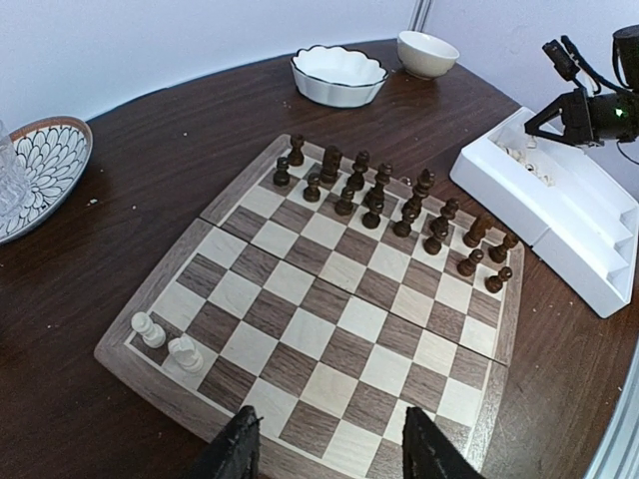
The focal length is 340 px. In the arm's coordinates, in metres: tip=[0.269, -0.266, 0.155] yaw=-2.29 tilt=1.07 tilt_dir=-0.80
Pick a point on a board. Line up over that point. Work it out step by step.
Board: at (324, 323)
Spot straight below the gripper: (306, 444)
Gap right in the picture ≈ 0.010 m
Gap up in the picture ≈ 0.086 m
Picture right, in the arm's axes = (cos(yaw), sin(yaw)) = (cos(-2.29), sin(-2.29)) = (-0.659, -0.752)
Picture up, in the arm's axes = (-sin(yaw), cos(yaw)) = (0.752, -0.659)
Move = gap right × picture right + gap up × picture up = 0.010 × (-0.659, -0.752) + 0.086 × (0.752, -0.659) = (0.058, -0.064) m
Target = tip + move = (0.269, -0.266) + (0.058, -0.064) = (0.327, -0.330) m
Distance to move = √(0.058² + (-0.064)²) = 0.086 m
Lined up before the move (within 0.02 m)? 0.086 ≥ 0.02, so no
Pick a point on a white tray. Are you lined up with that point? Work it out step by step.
White tray: at (569, 210)
Spot straight below the gripper: (306, 444)
Gap right in the picture ≈ 0.309 m
Gap up in the picture ≈ 0.230 m
Picture right, in the arm's axes = (cos(yaw), sin(yaw)) = (cos(-2.29), sin(-2.29)) = (-0.659, -0.752)
Picture up, in the arm's axes = (-sin(yaw), cos(yaw)) = (0.752, -0.659)
Move = gap right × picture right + gap up × picture up = 0.309 × (-0.659, -0.752) + 0.230 × (0.752, -0.659) = (-0.031, -0.384) m
Target = tip + move = (0.269, -0.266) + (-0.031, -0.384) = (0.238, -0.650) m
Distance to move = √((-0.031)² + (-0.384)²) = 0.385 m
Lined up (within 0.02 m)? 0.385 ≥ 0.02, so no
